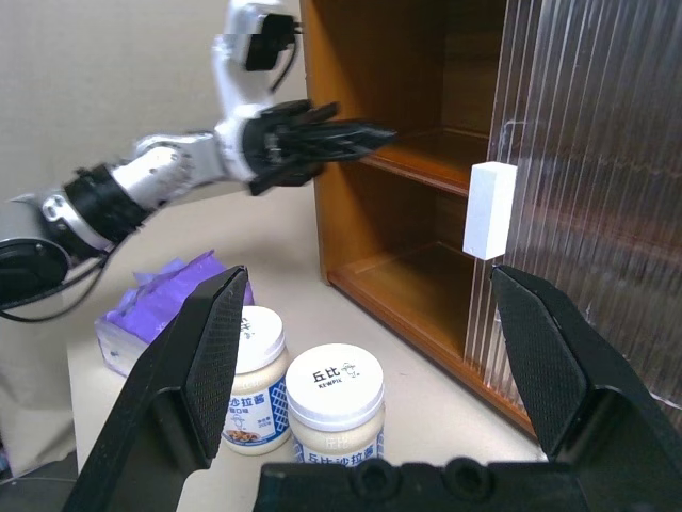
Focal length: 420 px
Say the depth of point (493,271).
=> 108 millimeters
Report the depth difference of point (338,171) with respect to point (338,479).
=> 365 millimeters
How far is point (339,237) from where the picture was taken?
=> 459 millimeters
distance camera point (518,158)
=> 240 millimeters
Compared with point (79,334), is point (605,413) closer to the camera? Reply YES or NO.
=> YES
Straight-line distance, point (518,158) to point (493,271)?
=> 159 millimeters
